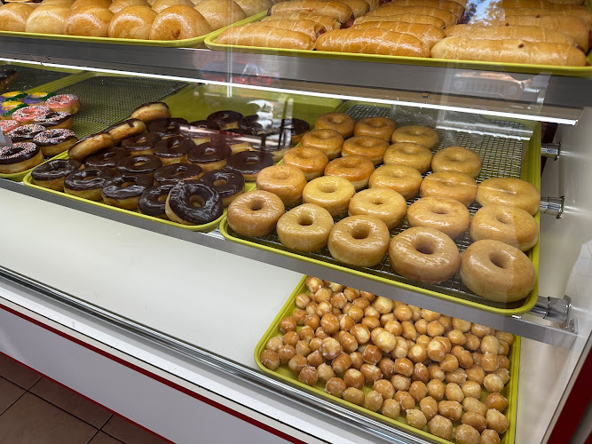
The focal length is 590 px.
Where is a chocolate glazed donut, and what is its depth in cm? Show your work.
Position in the image: (188, 200)
Endpoints: (167, 202), (223, 205)
Span in the image = √((223 − 167)² + (205 − 202)²) = 56 px
Actual span ≈ 8.3 cm
Depth = focal length × actual span ÷ span in the image = 590 × 8.3 ÷ 56 = 87.4 cm
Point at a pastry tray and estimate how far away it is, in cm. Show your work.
Position in the image: (494, 165)
Endpoints: (231, 240), (540, 168)
Span in the image = √((540 − 231)² + (240 − 168)²) = 317 px
Actual span ≈ 49.1 cm
Depth = focal length × actual span ÷ span in the image = 590 × 49.1 ÷ 317 = 91.4 cm
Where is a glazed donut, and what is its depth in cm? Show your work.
Position in the image: (497, 271)
Endpoints: (461, 258), (533, 285)
Span in the image = √((533 − 461)² + (285 − 258)²) = 77 px
Actual span ≈ 9.1 cm
Depth = focal length × actual span ÷ span in the image = 590 × 9.1 ÷ 77 = 69.7 cm
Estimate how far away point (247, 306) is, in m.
1.05
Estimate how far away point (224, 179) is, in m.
0.95
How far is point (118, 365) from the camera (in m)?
1.00
